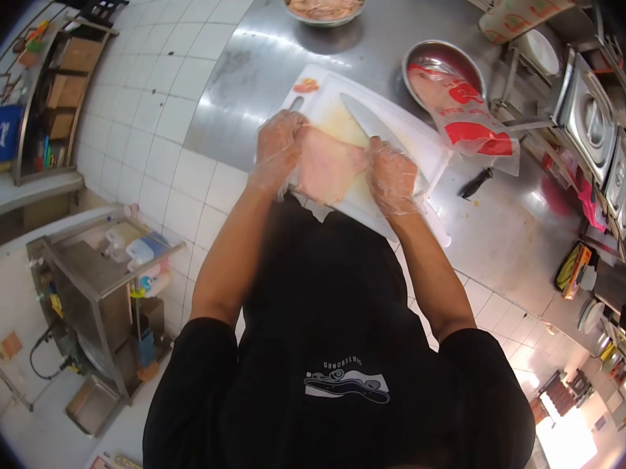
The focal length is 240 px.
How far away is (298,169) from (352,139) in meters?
0.121

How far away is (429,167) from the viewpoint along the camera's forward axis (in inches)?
17.00

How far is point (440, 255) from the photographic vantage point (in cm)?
36.6

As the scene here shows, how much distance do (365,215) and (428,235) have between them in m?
0.142

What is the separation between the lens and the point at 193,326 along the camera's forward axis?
194.4 centimetres

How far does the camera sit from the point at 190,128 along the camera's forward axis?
0.479 metres

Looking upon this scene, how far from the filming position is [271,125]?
0.372 metres

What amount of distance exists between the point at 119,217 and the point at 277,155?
66.71 inches

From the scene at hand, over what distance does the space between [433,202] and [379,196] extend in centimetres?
15.4

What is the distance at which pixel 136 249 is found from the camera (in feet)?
4.308

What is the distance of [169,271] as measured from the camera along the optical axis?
1.563 metres

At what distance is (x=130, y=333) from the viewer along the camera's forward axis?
3.847ft

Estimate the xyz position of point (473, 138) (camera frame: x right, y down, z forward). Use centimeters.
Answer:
(22.2, -13.5, 25.9)

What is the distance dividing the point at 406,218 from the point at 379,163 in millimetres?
99

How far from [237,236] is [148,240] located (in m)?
1.531

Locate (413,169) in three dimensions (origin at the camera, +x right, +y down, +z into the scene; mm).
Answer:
(172, -111, 375)

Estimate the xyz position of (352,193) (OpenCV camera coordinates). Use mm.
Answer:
(77, -81, 468)

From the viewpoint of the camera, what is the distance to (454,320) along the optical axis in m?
0.331
